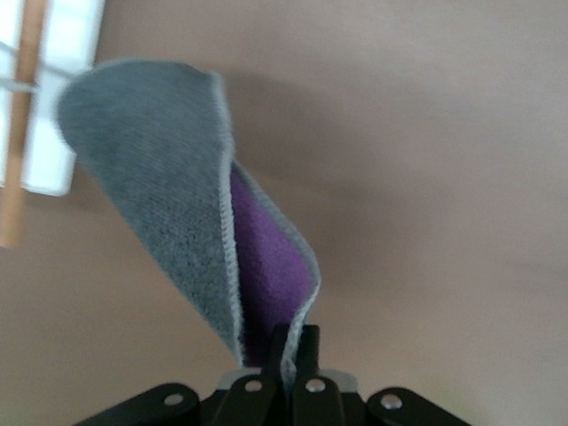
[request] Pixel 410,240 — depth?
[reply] 58.0 centimetres
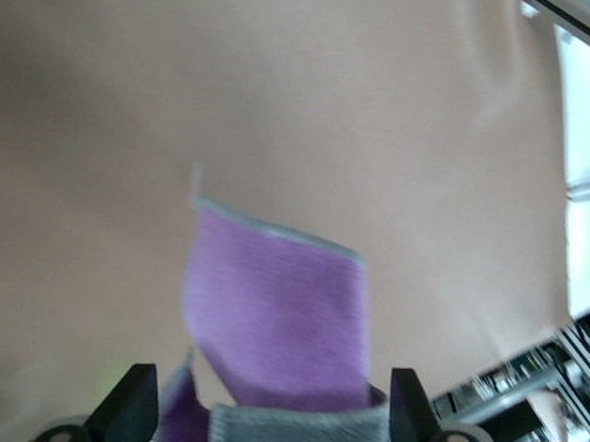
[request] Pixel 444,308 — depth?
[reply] 103.6 centimetres
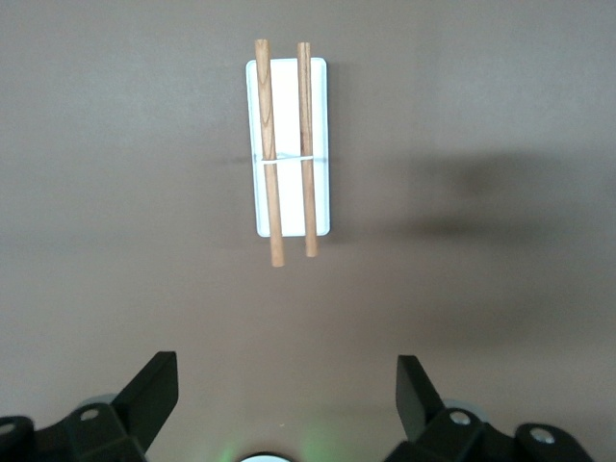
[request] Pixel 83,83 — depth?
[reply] 50.1 centimetres
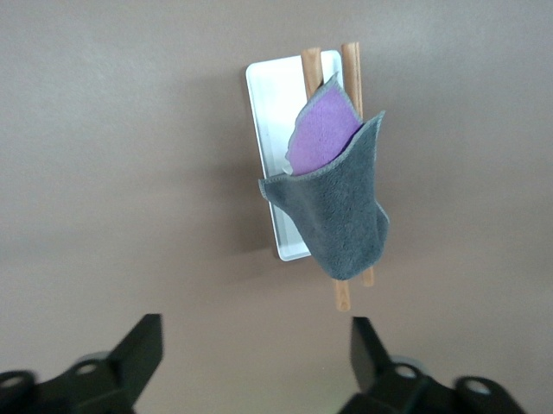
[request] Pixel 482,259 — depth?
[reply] 51.8 centimetres
